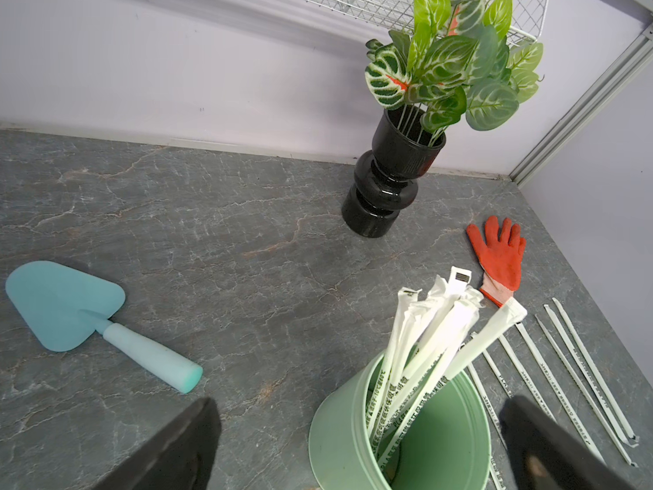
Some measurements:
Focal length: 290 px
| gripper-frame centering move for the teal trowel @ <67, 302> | left by 29.2 centimeters, then down by 9.4 centimeters |
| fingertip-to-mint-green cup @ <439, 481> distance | 20.2 centimeters |
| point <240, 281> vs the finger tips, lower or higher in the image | higher |
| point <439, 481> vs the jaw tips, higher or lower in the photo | lower |
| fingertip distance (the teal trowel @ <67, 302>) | 35.6 centimeters |
